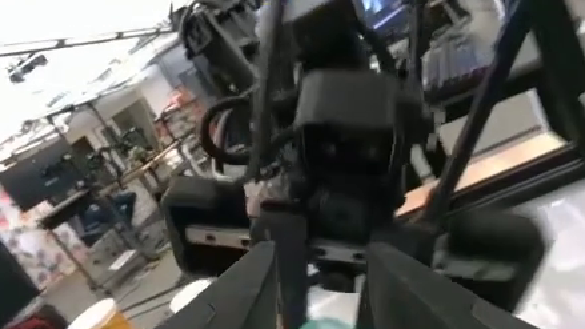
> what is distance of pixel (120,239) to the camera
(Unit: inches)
Approx. 162.8 inches
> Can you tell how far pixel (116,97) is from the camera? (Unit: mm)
Approx. 4651 millimeters
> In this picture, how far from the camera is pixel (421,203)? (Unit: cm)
Approx. 67.1 centimeters
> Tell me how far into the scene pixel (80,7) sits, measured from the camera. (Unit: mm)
Approx. 4101 millimeters
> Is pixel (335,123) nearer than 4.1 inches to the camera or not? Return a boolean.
False
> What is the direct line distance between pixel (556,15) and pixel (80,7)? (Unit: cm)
Approx. 448.4 centimeters
